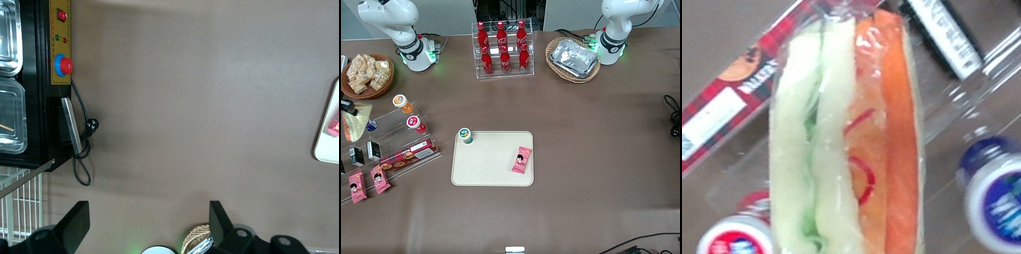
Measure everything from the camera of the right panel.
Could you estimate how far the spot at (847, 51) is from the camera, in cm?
The depth is 15.2 cm.
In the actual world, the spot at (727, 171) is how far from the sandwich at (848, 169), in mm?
Somewhere around 420 mm.
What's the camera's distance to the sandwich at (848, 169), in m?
0.129 m.
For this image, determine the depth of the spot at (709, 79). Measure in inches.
Roughly 20.2 in from the viewpoint.
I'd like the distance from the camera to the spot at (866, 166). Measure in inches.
5.2 in or so.
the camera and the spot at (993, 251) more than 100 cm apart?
No
